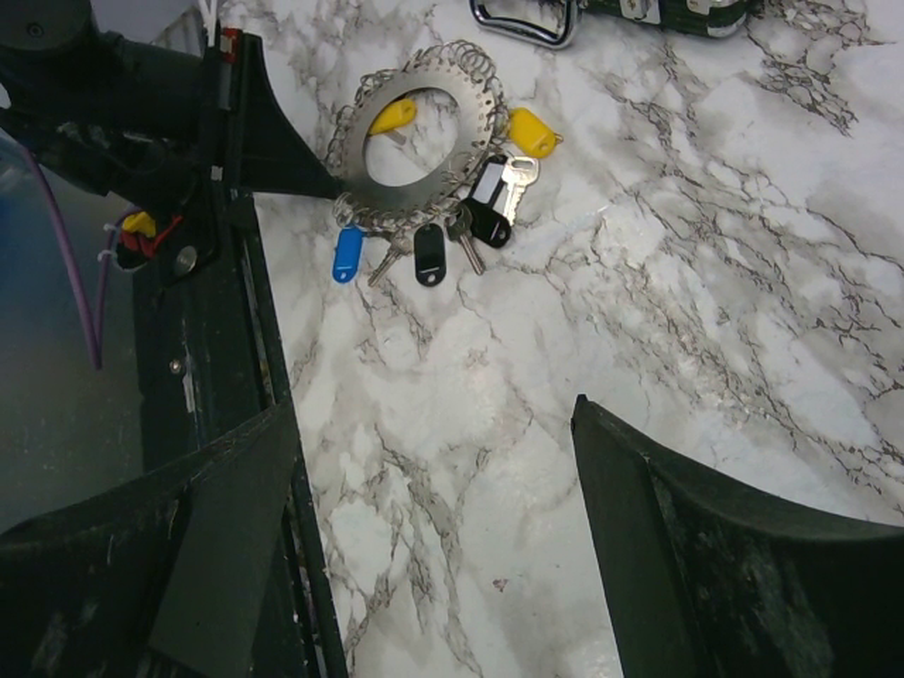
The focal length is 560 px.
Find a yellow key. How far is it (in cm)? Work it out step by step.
Location: (528, 130)
Endpoints: (518, 148), (542, 120)
Size in pixels = sqrt((542 - 518)^2 + (148 - 120)^2) = 37 px
Physical size: about 2.4 cm
Distance = focal length * physical size / size in pixels = 560 * 2.4 / 37 = 36.3 cm
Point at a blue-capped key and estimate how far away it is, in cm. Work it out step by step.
Location: (349, 240)
Endpoints: (342, 283), (352, 226)
Size in pixels = sqrt((352 - 342)^2 + (283 - 226)^2) = 58 px
Physical size: about 4.5 cm
Distance = focal length * physical size / size in pixels = 560 * 4.5 / 58 = 43.4 cm
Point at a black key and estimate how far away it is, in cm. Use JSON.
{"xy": [428, 236], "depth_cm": 38.6}
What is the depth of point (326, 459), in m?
0.372
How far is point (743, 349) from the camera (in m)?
0.279
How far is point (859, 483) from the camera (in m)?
0.241
